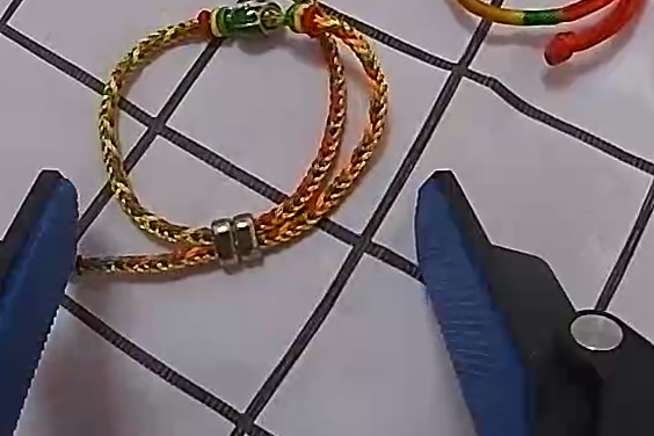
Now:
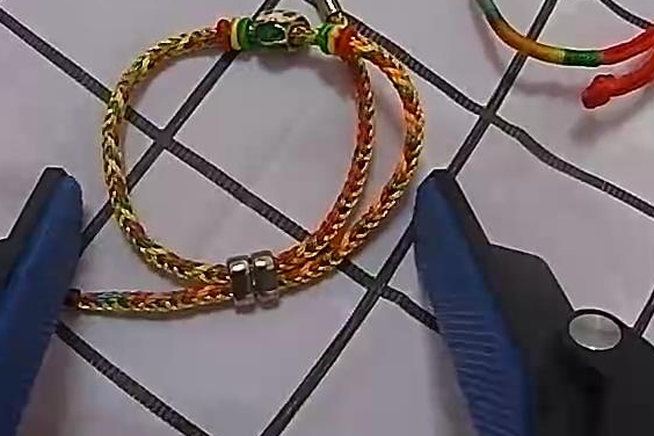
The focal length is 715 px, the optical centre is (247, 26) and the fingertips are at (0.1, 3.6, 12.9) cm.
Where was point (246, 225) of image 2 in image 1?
[234, 195]
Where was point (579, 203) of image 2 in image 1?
[553, 152]
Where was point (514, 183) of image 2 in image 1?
[491, 136]
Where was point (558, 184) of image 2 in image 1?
[532, 134]
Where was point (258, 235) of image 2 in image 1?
[242, 202]
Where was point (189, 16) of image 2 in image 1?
[173, 13]
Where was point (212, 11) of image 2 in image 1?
[193, 6]
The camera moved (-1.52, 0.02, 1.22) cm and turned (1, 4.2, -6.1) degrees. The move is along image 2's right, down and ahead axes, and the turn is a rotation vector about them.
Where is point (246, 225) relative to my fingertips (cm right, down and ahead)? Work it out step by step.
Match in image 1: (234, 195)
Lens distortion: small
With the camera's turn undone = (234, 195) rotated by (-1, -4.2, 6.1) degrees = (163, 204)
Parallax in x = 163 - 246 = -83 px
Pixels from centre = 163 - 247 = -84 px
Depth = (focal length * move right - pixels from centre * move ahead) / parallax = (715 * (-1.52) - (-84) * 1.22) / (-83) = (-1086.8 - (-102.48)) / (-83) = -984.32 / (-83) = 11.9 cm
Right of the camera = (x - centre x) * depth / focal length = (246 - 247) * 11.9 / 715 = 0.0 cm
Down from the camera = (y - centre y) * depth / focal length = (225 - 26) * 11.9 / 715 = 3.3 cm
Offset = (right, down, depth) - fingertips = (0.0, 3.3, 11.9) - (0.1, 3.6, 12.9) = (-0.1, -0.3, -1.0) cm
Between the fingers? yes
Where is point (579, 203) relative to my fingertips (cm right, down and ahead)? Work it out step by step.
Match in image 1: (553, 152)
Lens distortion: too large to triangulate
Depth by eye ≈ 11.7 cm
Right of the camera ≈ 6.0 cm
Down from the camera ≈ 3.2 cm
Offset = (right, down, depth) - fingertips = (6.0, 3.2, 11.7) - (0.1, 3.6, 12.9) = (5.9, -0.4, -1.2) cm
Between the fingers? no
